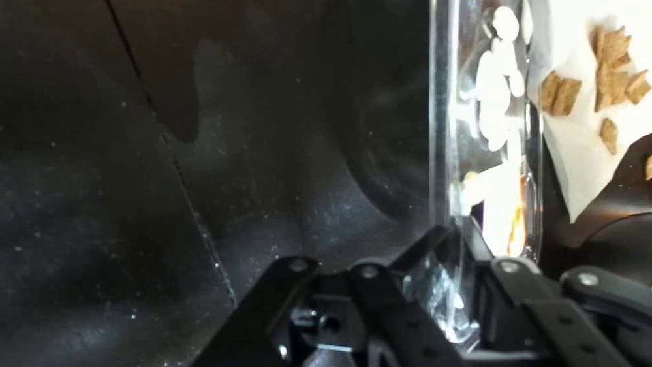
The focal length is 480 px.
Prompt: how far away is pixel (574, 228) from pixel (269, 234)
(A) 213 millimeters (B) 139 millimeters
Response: (A) 213 millimeters

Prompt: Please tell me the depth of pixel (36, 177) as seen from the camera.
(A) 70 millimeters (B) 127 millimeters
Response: (B) 127 millimeters

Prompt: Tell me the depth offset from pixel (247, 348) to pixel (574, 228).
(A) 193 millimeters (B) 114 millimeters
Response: (A) 193 millimeters

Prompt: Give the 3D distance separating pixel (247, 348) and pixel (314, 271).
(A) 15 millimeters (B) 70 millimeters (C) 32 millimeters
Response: (C) 32 millimeters

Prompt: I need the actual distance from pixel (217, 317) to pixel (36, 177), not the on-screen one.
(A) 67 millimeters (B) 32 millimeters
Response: (A) 67 millimeters

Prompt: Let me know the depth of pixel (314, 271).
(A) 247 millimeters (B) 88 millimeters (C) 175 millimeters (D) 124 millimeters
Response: (D) 124 millimeters

